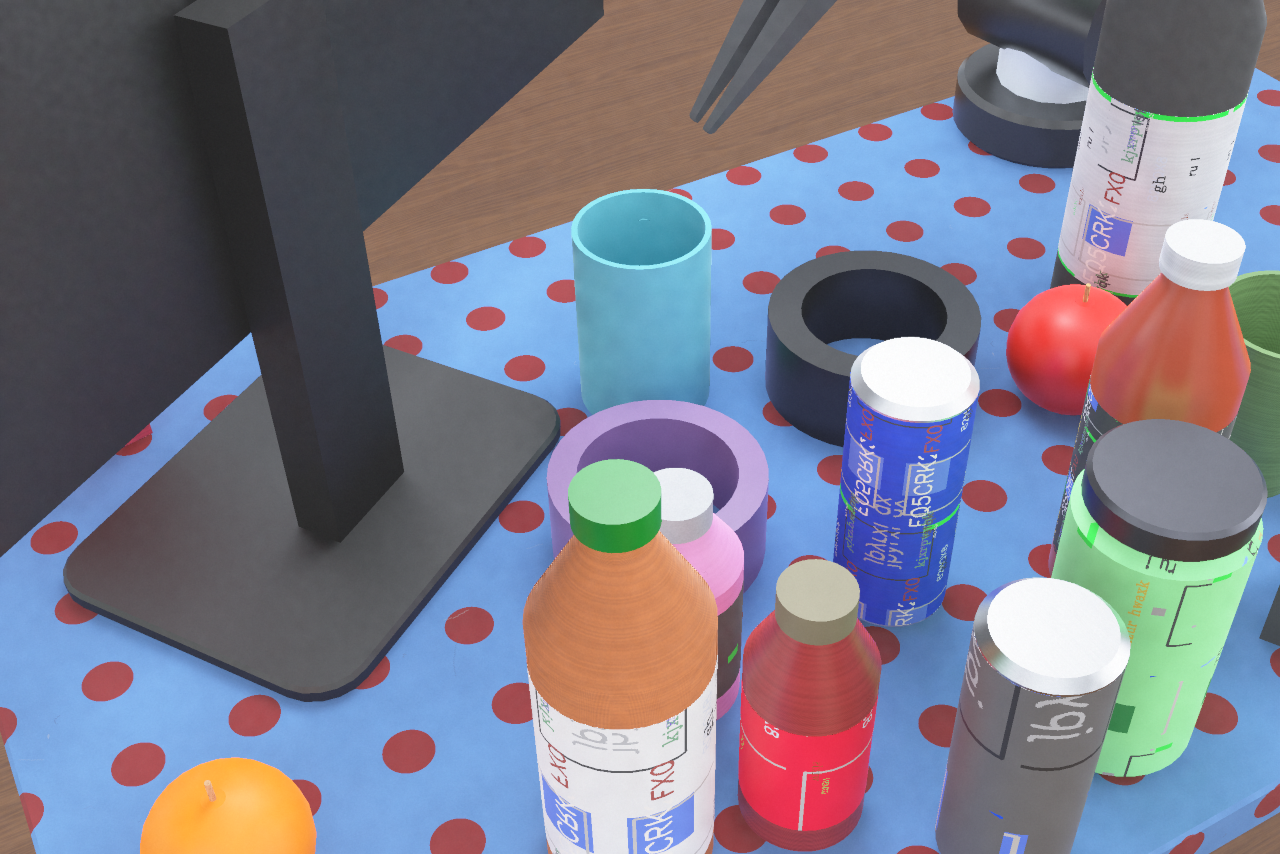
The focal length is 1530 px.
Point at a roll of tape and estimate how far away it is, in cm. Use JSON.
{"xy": [853, 312], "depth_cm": 84.7}
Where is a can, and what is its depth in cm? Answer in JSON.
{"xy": [904, 475], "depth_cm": 63.3}
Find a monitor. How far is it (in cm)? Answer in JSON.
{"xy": [216, 240], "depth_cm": 62.6}
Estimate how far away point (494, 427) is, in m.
0.795
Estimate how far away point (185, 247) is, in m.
0.610
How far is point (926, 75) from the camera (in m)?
2.598
